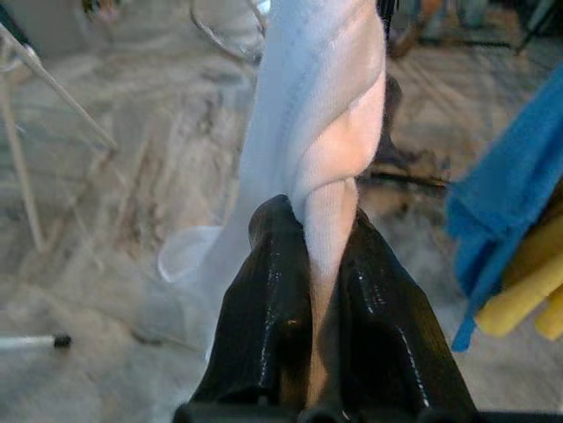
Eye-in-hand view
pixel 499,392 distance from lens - 73 centimetres
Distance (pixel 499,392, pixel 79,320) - 96 centimetres
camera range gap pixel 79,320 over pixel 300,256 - 81 centimetres
